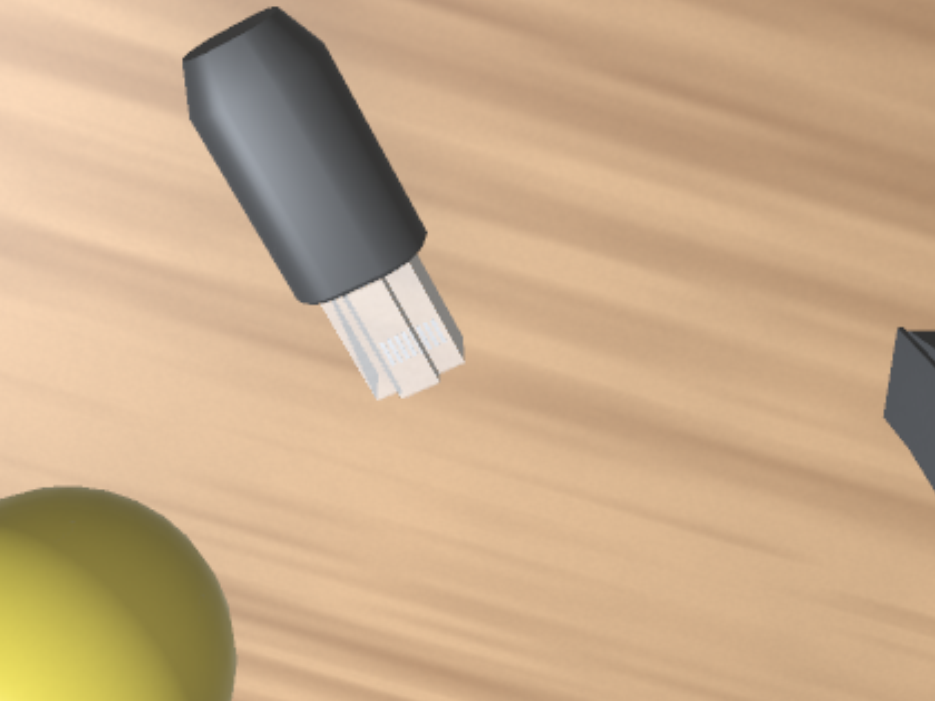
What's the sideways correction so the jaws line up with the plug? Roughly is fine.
left: 1 centimetre
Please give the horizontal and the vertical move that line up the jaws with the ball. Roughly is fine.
left: 4 centimetres, down: 3 centimetres
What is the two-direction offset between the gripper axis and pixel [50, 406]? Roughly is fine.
left: 5 centimetres, down: 2 centimetres
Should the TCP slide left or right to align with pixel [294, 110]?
left
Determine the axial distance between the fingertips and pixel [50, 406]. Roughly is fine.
3 centimetres
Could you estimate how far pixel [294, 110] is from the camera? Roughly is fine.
15 centimetres
